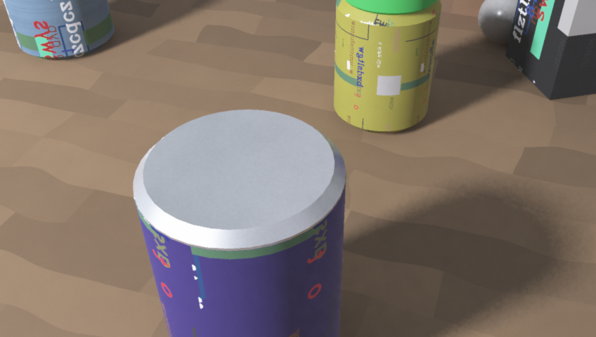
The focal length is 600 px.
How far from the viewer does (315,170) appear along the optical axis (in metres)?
0.204

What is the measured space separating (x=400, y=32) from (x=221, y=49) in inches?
7.71

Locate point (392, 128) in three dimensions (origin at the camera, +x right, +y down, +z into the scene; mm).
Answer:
(62, -27, 397)

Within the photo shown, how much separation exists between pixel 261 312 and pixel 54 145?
0.848ft

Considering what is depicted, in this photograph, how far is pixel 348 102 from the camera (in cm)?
39.7

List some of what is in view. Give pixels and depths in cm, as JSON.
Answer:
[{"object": "ball", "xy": [497, 19], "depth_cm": 47.7}]

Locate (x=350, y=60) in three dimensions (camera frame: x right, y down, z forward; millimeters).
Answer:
(33, -68, 377)

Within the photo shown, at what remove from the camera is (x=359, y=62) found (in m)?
0.373

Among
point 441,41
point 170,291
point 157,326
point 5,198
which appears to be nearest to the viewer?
point 170,291

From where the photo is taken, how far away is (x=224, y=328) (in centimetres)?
20.8

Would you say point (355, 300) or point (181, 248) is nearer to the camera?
point (181, 248)

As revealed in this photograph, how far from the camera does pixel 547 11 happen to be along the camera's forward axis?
421mm

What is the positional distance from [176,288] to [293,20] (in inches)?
15.09

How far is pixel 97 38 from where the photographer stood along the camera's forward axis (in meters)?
0.495

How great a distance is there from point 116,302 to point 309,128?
147 millimetres

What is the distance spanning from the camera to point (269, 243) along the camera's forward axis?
0.602 ft

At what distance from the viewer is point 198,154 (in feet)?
0.697

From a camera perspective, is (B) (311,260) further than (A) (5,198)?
No
